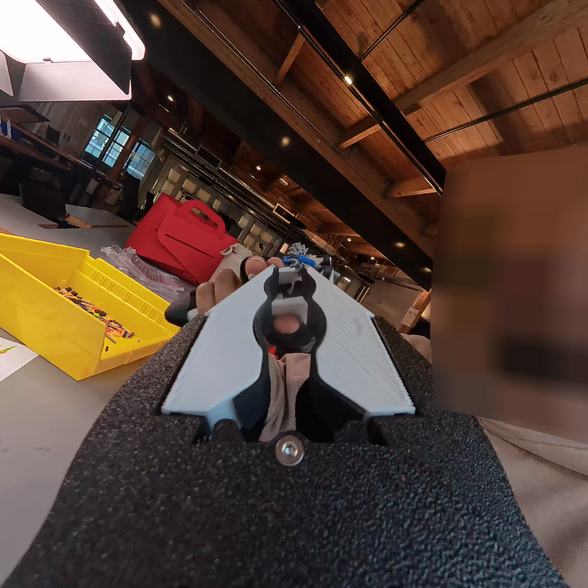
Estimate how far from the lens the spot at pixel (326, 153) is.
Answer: 392.8 cm
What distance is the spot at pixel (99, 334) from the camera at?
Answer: 34.9 cm
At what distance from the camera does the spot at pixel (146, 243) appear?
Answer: 90.0 cm
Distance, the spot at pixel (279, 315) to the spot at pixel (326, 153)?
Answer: 437.3 cm
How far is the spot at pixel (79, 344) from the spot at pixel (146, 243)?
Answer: 64.5 cm
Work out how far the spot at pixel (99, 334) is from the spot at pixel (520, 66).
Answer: 334.8 cm
